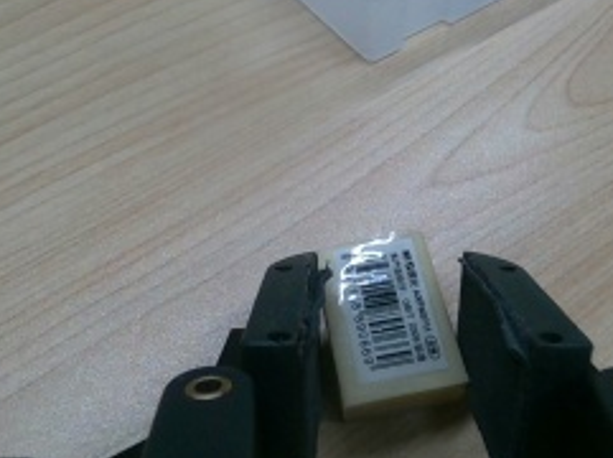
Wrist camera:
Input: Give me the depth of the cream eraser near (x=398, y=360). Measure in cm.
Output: 8.8 cm
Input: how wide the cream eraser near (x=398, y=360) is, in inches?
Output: 0.8 in
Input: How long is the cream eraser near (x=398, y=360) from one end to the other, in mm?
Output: 29 mm
